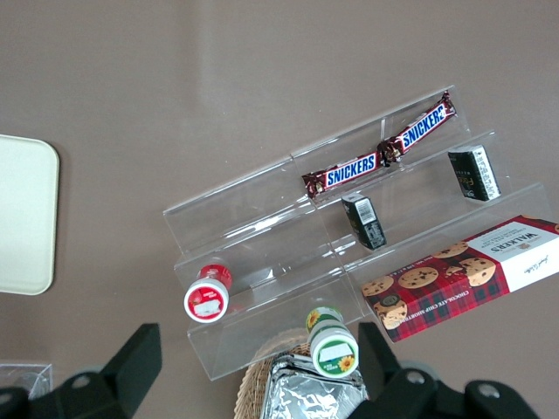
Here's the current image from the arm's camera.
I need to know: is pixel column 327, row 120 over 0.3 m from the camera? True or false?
True
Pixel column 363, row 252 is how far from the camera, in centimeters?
Roughly 59 cm
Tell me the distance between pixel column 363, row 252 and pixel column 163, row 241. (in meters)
Roughly 0.34 m
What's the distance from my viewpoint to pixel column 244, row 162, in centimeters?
Roughly 57 cm
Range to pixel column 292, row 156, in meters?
Roughly 0.57 m
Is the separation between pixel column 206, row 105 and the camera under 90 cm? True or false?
True
